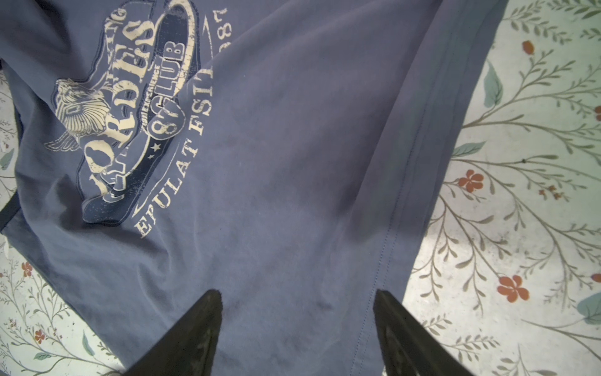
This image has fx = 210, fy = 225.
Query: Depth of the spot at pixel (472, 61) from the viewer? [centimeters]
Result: 15.8 cm
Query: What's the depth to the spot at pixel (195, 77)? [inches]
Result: 8.3 in
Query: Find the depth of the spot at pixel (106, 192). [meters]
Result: 0.231 m
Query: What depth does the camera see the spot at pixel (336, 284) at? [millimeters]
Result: 169 mm
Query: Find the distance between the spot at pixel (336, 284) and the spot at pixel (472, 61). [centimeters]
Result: 19.1 cm
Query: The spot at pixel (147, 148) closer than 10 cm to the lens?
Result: no
